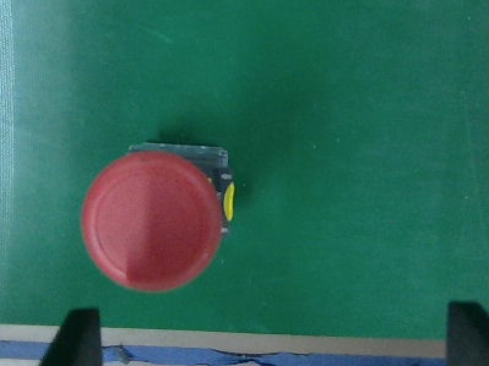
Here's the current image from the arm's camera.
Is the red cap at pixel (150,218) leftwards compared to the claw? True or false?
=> True.
